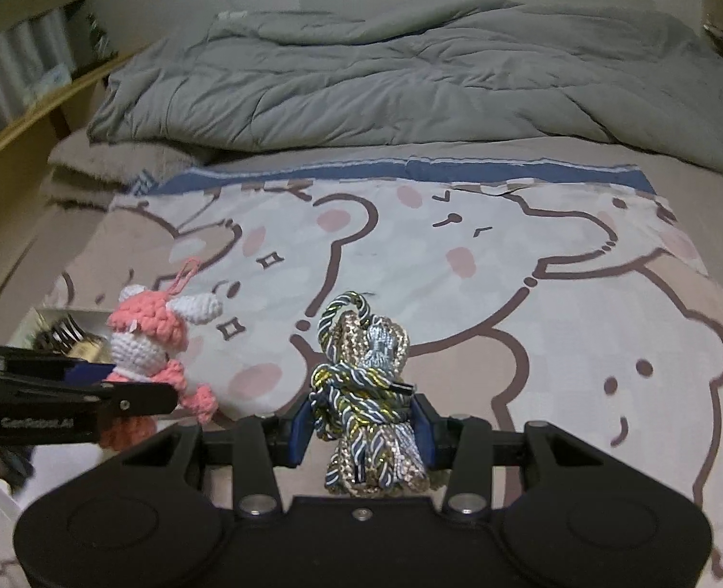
Is the point at 127,124 further back in the scene than the point at 227,299? Answer: yes
Is the point at 633,295 further back in the scene than the point at 427,49? Answer: no
Is the point at 217,568 further back in the scene than the point at 288,290? Answer: no
What's the range from the camera to the folded beige fleece at pixel 118,165? [cm] Leave out the unit. Answer: 59.9
Compute the depth of the point at 292,79 in camera coordinates. [cm] Leave out the unit. Answer: 62.5
how far apart the folded beige fleece at pixel 118,165 and the point at 292,79
[cm] Leave out the unit. Answer: 40.6
Estimate the real-world distance between the point at 633,295 and the point at 288,290. [cm] Leave out the unit. Answer: 36.9
